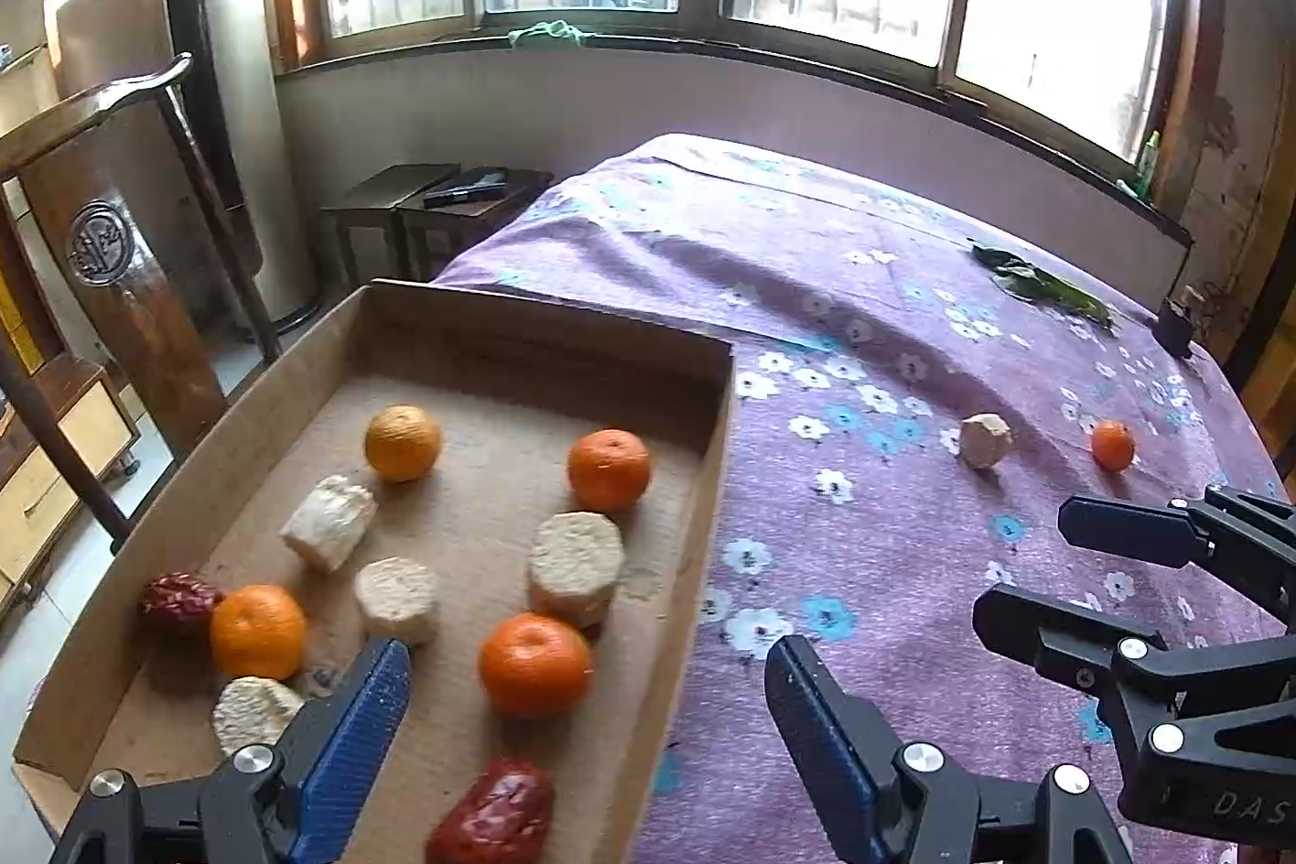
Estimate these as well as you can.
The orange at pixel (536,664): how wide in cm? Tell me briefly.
The orange at pixel (536,664) measures 3.4 cm across.
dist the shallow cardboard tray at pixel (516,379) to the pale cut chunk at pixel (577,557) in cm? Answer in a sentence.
The segment joining the shallow cardboard tray at pixel (516,379) and the pale cut chunk at pixel (577,557) has a length of 13.2 cm.
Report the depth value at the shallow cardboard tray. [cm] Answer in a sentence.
The shallow cardboard tray is at a depth of 28.1 cm.
